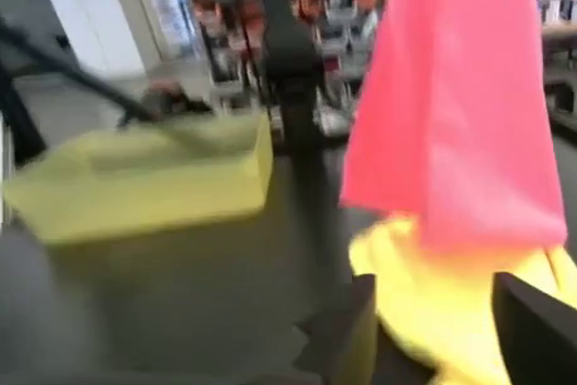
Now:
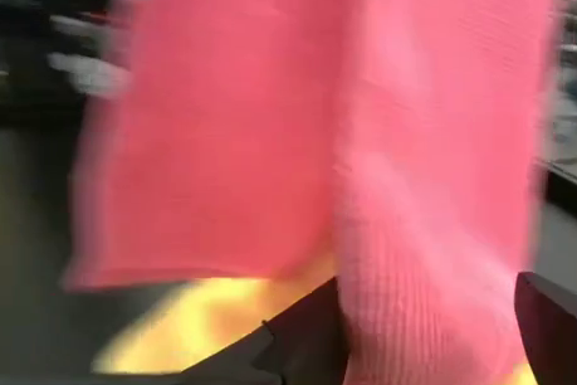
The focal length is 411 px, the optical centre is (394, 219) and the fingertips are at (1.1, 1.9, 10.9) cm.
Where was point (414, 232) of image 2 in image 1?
[468, 187]
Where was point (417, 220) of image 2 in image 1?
[470, 184]
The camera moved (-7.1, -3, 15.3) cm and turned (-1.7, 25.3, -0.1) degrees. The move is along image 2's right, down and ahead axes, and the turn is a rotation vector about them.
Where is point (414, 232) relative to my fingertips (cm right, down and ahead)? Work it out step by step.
Same point in image 1: (468, 187)
Lens distortion: small
With the camera's turn undone = (468, 187) rotated by (1.7, -25.3, 0.1) degrees = (283, 174)
Disparity in x = 283 - 414 = -131 px
Pixels from centre = 283 - 394 = -111 px
Depth = (focal length × move right - pixels from centre × move ahead) / disparity = (411 × (-7.1) - (-111) × 15.3) / (-131) = (-2918.1 - (-1698.3)) / (-131) = -1219.8 / (-131) = 9.3 cm
Right of the camera = (x - centre x) × depth / focal length = (414 - 394) × 9.3 / 411 = 0.5 cm
Down from the camera = (y - centre y) × depth / focal length = (232 - 219) × 9.3 / 411 = 0.3 cm
Offset = (right, down, depth) - fingertips = (0.5, 0.3, 9.3) - (1.1, 1.9, 10.9) = (-0.6, -1.6, -1.6) cm
Between the fingers? no
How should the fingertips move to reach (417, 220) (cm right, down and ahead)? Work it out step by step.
Same point in image 1: (470, 184)
Lens distortion: small
With the camera's turn undone = (470, 184) rotated by (1.7, -25.3, 0.1) degrees = (285, 171)
Disparity in x = 285 - 417 = -132 px
Pixels from centre = 285 - 394 = -109 px
Depth = (focal length × move right - pixels from centre × move ahead) / disparity = (411 × (-7.1) - (-109) × 15.3) / (-132) = (-2918.1 - (-1667.7)) / (-132) = -1250.4 / (-132) = 9.5 cm
Right of the camera = (x - centre x) × depth / focal length = (417 - 394) × 9.5 / 411 = 0.5 cm
Down from the camera = (y - centre y) × depth / focal length = (220 - 219) × 9.5 / 411 = 0.0 cm
Offset = (right, down, depth) - fingertips = (0.5, 0.0, 9.5) - (1.1, 1.9, 10.9) = (-0.6, -1.9, -1.4) cm
Between the fingers? no
